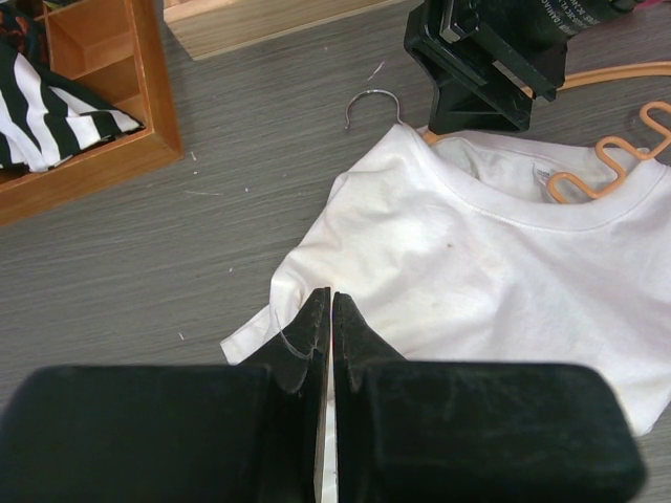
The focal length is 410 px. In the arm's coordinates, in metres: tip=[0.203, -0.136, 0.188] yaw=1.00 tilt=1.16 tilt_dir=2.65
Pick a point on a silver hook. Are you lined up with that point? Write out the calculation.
Silver hook: pixel (371, 91)
Going straight down, the gripper lands at: (371, 337)
Offset right in the image ≈ 0.003 m
Offset up in the image ≈ 0.215 m
Image right, in the arm's axes = (cos(yaw), sin(yaw)) = (cos(1.00), sin(1.00)) = (0.540, 0.841)
Image up, in the arm's axes = (-sin(yaw), cos(yaw)) = (-0.841, 0.540)
Move = offset right × image right + offset up × image up = 0.003 × (0.540, 0.841) + 0.215 × (-0.841, 0.540) = (-0.179, 0.119) m
New position = tip + move = (0.203, -0.136) + (-0.179, 0.119) = (0.024, -0.017) m
Length of the move = √((-0.179)² + 0.119²) = 0.215 m
Lined up (within 0.02 m)? 0.215 ≥ 0.02, so no
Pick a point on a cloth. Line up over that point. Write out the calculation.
Cloth: pixel (444, 238)
Going straight down, the gripper lands at: (371, 337)
Offset right in the image ≈ 0.055 m
Offset up in the image ≈ 0.065 m
Image right, in the arm's axes = (cos(yaw), sin(yaw)) = (cos(1.00), sin(1.00)) = (0.540, 0.841)
Image up, in the arm's axes = (-sin(yaw), cos(yaw)) = (-0.841, 0.540)
Move = offset right × image right + offset up × image up = 0.055 × (0.540, 0.841) + 0.065 × (-0.841, 0.540) = (-0.025, 0.081) m
New position = tip + move = (0.203, -0.136) + (-0.025, 0.081) = (0.178, -0.055) m
Length of the move = √((-0.025)² + 0.081²) = 0.085 m
Already lined up (within 0.02 m)? 0.085 ≥ 0.02, so no
